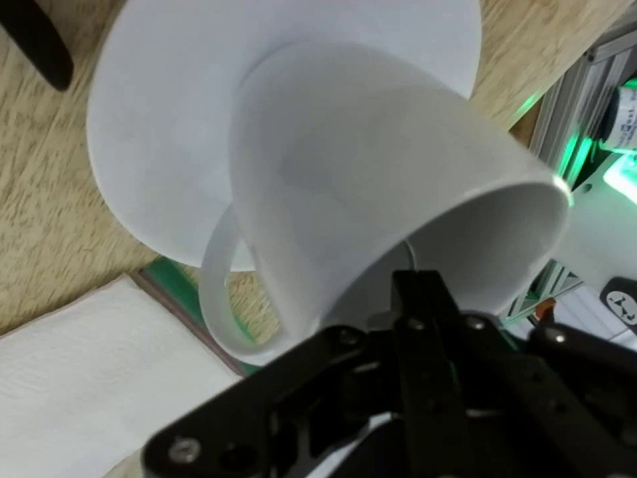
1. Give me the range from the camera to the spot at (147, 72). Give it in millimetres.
160
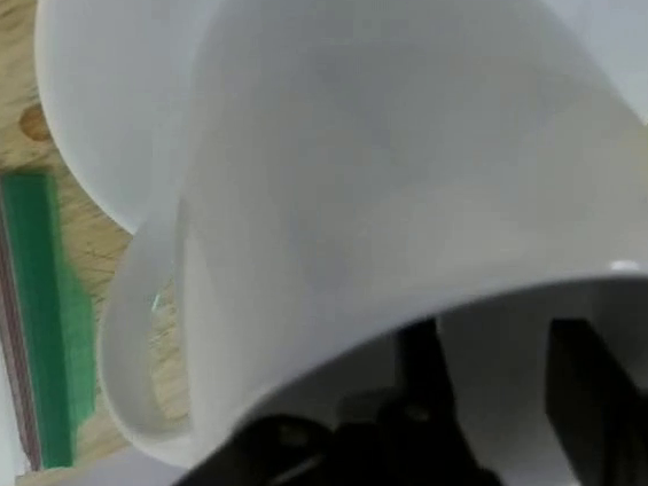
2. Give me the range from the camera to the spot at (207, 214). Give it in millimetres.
140
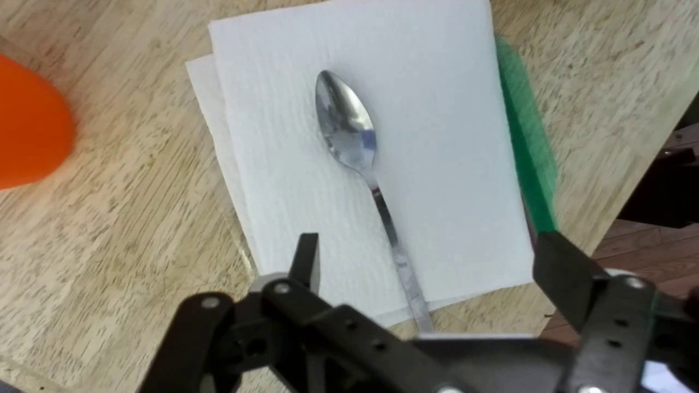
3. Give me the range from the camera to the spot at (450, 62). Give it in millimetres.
213
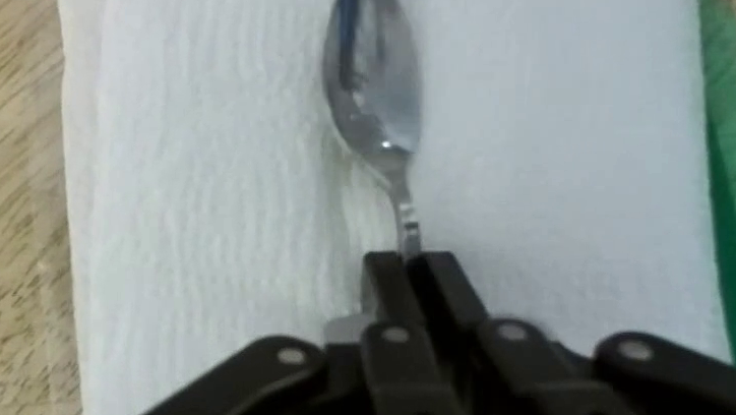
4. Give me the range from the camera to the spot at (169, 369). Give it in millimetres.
164
